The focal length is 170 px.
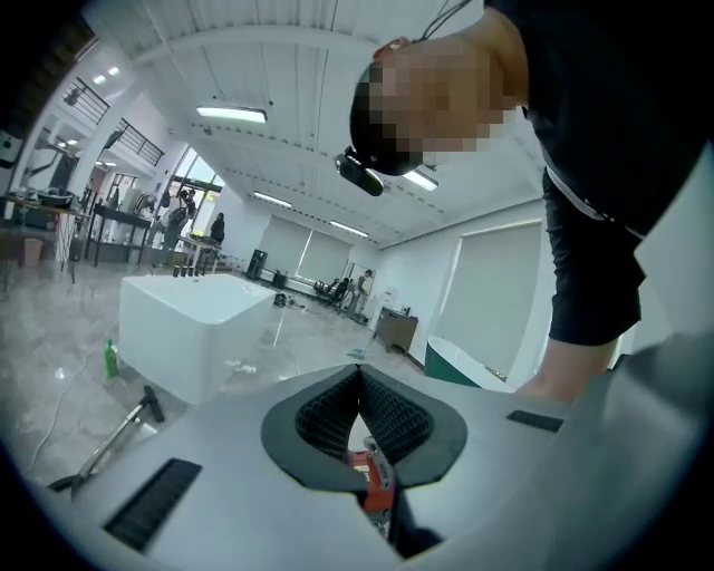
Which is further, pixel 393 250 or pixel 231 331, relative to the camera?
pixel 393 250

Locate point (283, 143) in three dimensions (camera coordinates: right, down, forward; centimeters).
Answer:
(-128.7, -246.9, 230.3)

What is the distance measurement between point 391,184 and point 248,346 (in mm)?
3258

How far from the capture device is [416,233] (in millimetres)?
4157

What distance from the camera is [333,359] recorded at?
212.5cm

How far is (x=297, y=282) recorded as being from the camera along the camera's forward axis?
5566 millimetres

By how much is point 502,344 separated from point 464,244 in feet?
6.241

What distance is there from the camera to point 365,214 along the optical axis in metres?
4.449

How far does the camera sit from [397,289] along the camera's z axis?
14.534 ft

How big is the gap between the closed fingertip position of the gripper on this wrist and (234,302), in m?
1.418

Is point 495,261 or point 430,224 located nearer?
point 495,261

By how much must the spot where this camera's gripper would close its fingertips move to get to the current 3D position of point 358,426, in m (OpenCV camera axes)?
(-0.001, 1.054, 0.975)

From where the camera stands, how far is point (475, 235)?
262.4cm

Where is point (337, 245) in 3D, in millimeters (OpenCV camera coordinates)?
(-686, -1308, 5617)

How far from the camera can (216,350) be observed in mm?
782

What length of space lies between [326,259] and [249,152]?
3.752 m

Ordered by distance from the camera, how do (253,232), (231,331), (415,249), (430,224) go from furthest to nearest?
(253,232) → (415,249) → (430,224) → (231,331)

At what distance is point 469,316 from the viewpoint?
2.351m

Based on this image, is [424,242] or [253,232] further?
[253,232]

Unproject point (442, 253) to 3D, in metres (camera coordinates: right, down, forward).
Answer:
(1.741, -0.634, 3.242)

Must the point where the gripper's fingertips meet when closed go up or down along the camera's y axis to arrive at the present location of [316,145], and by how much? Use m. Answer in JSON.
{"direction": "up", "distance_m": 2.339}

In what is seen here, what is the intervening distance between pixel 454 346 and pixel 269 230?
607.4 cm

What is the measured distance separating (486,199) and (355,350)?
324.9 cm

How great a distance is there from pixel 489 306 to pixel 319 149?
363.2 centimetres

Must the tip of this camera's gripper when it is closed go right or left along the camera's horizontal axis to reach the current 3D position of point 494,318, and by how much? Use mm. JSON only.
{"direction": "right", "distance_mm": 1876}

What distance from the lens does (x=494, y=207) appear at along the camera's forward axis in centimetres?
203.7

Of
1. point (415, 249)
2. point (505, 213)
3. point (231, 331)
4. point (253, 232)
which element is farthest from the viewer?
point (253, 232)
